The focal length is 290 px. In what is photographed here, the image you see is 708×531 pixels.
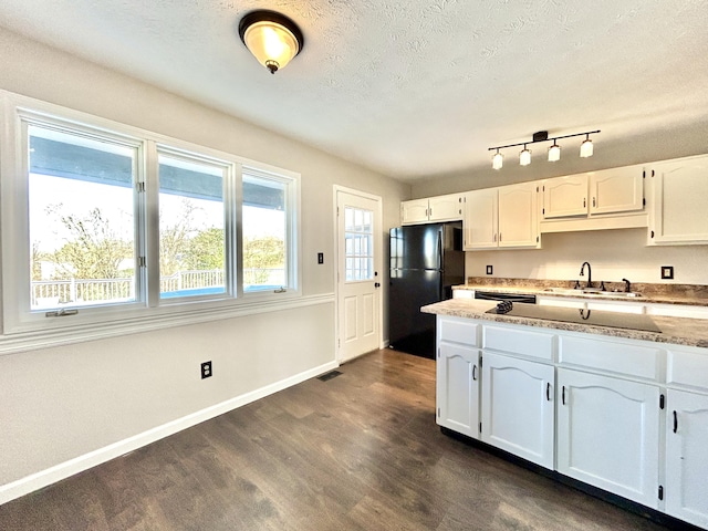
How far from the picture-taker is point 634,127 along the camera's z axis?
2.60m

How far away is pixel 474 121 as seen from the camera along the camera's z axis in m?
2.47

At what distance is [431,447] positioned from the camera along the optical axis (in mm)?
1904

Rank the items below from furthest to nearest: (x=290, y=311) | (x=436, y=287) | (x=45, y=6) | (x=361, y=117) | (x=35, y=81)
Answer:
(x=436, y=287) > (x=290, y=311) > (x=361, y=117) > (x=35, y=81) > (x=45, y=6)

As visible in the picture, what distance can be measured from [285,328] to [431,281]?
5.91ft

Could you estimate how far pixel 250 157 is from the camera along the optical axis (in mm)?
2555

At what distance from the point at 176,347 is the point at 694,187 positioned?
14.5 ft

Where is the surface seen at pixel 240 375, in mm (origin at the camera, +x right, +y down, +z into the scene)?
(-962, 934, 2498)

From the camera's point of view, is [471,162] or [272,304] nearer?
[272,304]

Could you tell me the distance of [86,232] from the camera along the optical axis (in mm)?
1812

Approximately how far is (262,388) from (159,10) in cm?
262

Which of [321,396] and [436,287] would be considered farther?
[436,287]

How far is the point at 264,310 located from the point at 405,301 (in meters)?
1.87

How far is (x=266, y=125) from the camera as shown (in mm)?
2576

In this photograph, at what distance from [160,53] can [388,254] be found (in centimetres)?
310

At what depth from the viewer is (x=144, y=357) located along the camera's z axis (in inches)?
77.9

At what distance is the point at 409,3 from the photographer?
1.32 meters

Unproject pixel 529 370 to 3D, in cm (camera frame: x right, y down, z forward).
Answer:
(99, 59, 165)

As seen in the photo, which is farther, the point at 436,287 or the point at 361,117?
the point at 436,287

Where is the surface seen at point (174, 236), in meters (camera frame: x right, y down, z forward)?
(-1.32, -0.22, 2.17)

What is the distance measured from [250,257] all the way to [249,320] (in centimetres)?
56

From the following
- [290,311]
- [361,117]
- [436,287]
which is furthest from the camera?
[436,287]

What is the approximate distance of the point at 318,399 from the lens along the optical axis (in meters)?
2.56
